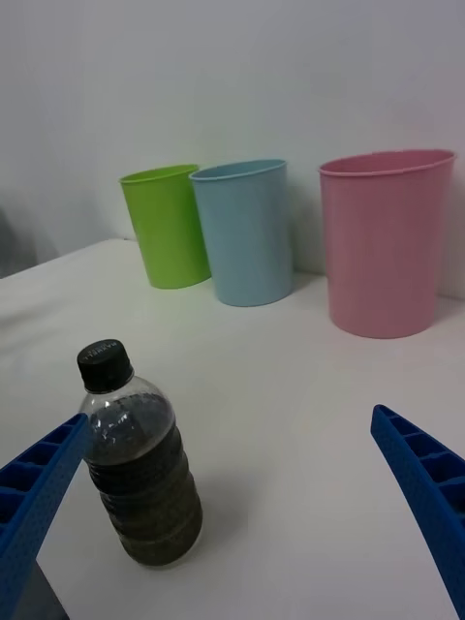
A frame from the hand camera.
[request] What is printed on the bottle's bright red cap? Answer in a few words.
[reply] The cap is black, not red.
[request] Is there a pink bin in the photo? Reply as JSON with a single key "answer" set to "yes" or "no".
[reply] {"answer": "yes"}
[request] Which is more close to camera, the point at (128,202) or the bottle @ (136,466)?
[reply] the bottle @ (136,466)
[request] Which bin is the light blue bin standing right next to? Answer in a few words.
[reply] The green bin
